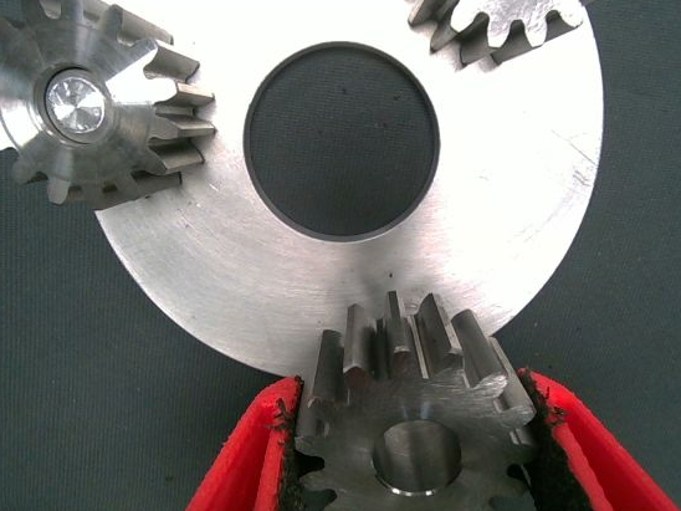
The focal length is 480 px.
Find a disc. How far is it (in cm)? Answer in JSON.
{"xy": [255, 284], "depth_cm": 13.5}
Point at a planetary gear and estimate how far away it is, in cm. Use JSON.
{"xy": [501, 14], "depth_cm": 9.3}
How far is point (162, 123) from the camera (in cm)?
9.8
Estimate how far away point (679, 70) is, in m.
0.130
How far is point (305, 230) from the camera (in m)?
0.136
